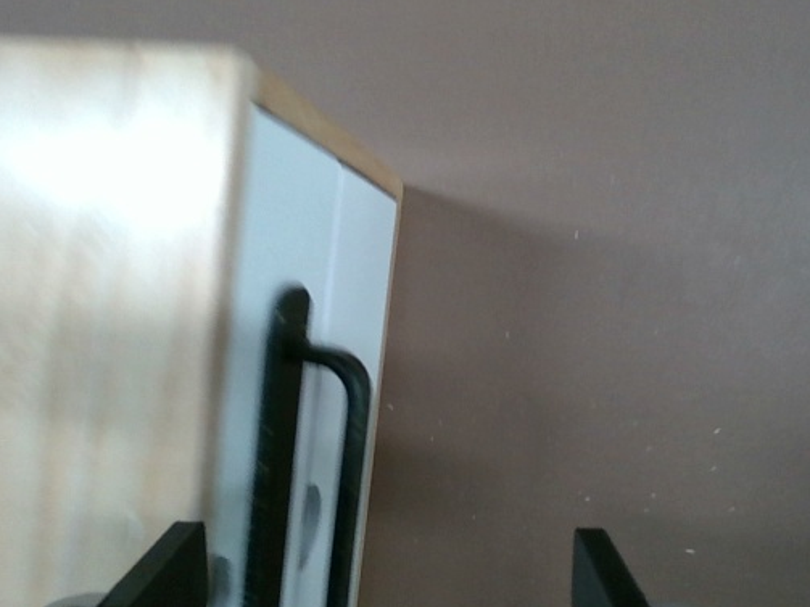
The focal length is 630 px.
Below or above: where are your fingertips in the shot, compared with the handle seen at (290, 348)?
below
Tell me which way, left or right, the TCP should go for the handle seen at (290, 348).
left
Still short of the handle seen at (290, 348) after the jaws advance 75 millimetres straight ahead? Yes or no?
no
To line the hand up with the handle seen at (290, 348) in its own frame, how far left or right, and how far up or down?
left: 38 millimetres, up: 50 millimetres
